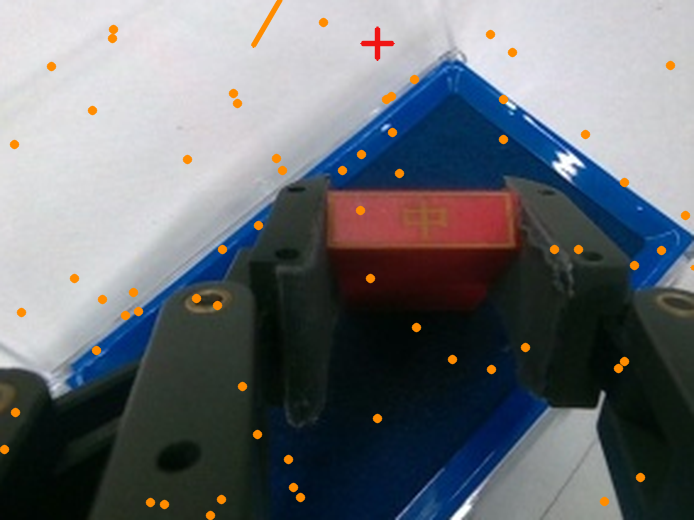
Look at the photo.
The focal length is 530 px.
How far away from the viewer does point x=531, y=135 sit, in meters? 0.141 meters
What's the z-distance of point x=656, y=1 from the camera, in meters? 0.177 meters
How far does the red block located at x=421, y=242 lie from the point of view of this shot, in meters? 0.080 meters
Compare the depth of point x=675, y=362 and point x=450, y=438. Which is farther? point x=450, y=438
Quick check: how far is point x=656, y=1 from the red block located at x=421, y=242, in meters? 0.161 meters
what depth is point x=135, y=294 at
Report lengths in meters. 0.149 meters
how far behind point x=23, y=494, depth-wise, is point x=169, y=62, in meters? 0.127 meters
